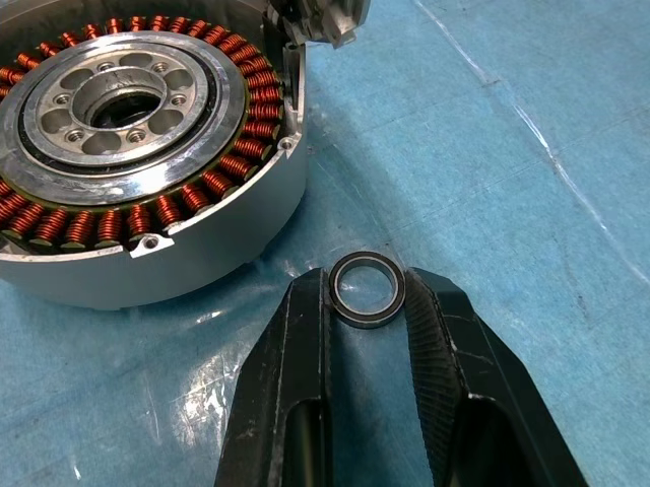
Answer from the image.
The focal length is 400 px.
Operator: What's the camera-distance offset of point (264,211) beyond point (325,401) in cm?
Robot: 2.9 cm
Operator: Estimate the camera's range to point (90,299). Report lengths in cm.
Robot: 8.4 cm
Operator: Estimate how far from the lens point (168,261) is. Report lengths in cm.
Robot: 8.0 cm
